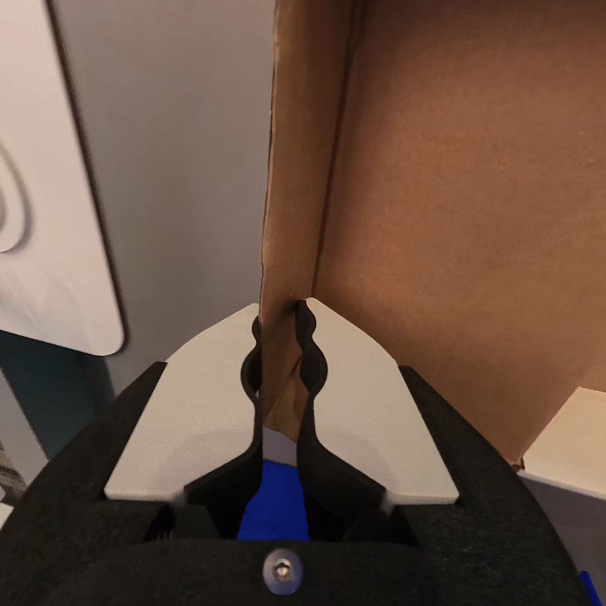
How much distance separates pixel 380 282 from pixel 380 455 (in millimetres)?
74

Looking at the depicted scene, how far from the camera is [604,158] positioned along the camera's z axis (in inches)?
3.58

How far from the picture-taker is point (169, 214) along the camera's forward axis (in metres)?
0.18

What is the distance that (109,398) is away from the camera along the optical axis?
272 mm

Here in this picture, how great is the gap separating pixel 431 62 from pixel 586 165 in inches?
1.92

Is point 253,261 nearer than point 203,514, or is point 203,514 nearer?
point 203,514

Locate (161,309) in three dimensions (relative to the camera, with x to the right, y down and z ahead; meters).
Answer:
(-0.089, 0.005, 0.212)

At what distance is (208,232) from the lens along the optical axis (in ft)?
0.59

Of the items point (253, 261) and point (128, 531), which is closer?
point (128, 531)

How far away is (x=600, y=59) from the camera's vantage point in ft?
0.29

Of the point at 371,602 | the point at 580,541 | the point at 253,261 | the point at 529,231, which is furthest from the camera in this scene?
the point at 580,541

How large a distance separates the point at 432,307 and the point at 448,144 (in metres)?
0.05

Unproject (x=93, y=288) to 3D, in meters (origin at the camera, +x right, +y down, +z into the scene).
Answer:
(-0.131, -0.009, 0.211)

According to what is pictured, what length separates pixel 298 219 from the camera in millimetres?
115

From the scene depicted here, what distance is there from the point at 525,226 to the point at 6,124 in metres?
0.23

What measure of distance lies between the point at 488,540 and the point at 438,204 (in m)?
0.09

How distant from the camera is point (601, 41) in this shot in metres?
0.09

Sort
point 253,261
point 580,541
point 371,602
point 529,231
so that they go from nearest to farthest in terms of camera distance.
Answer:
point 371,602 < point 529,231 < point 253,261 < point 580,541

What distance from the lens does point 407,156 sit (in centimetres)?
11.3

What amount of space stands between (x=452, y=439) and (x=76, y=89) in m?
0.20

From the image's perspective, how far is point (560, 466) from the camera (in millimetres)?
138

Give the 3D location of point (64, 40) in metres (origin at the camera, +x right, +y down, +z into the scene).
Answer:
(-0.102, -0.111, 0.151)

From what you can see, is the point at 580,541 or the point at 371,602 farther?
the point at 580,541
